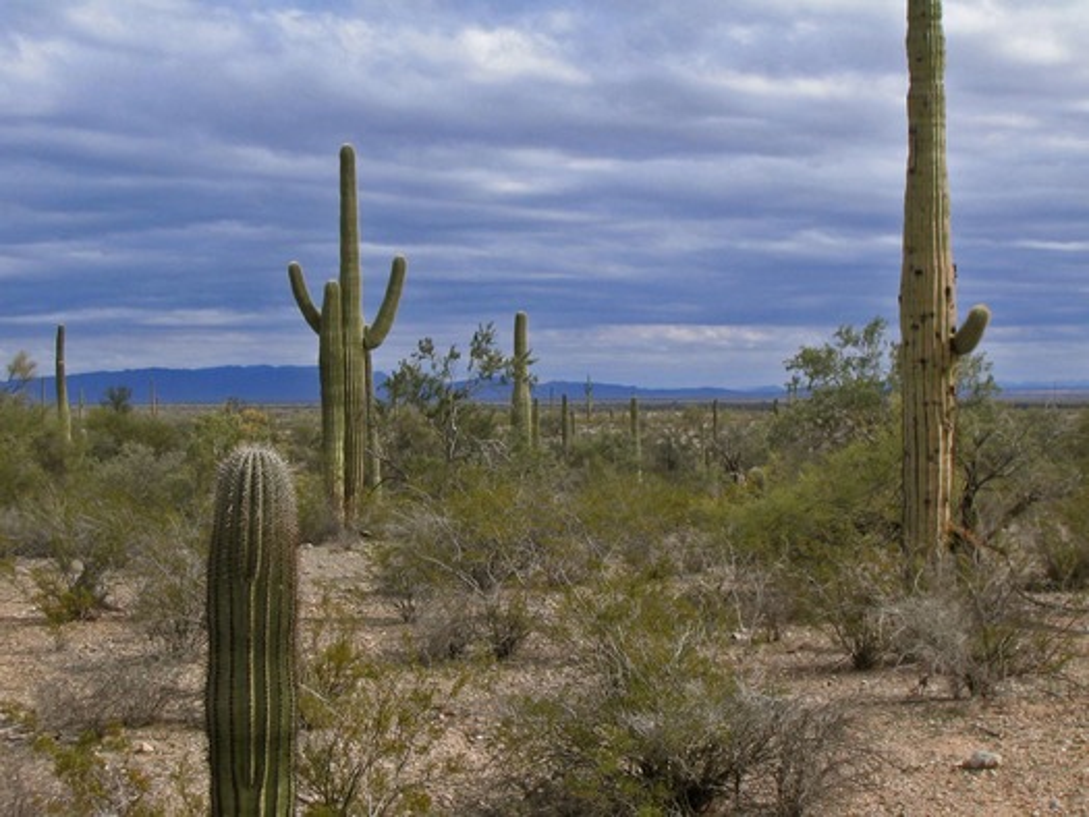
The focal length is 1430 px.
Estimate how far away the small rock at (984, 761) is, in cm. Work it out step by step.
Endpoints: (961, 761), (1002, 760)
Actual size ≈ 24.2 cm
Size in the image = √((1002 - 961)² + (761 - 760)²) = 41 px
Depth = focal length × actual size / size in the image = 1430 × 24.2 / 41 = 844.0 cm
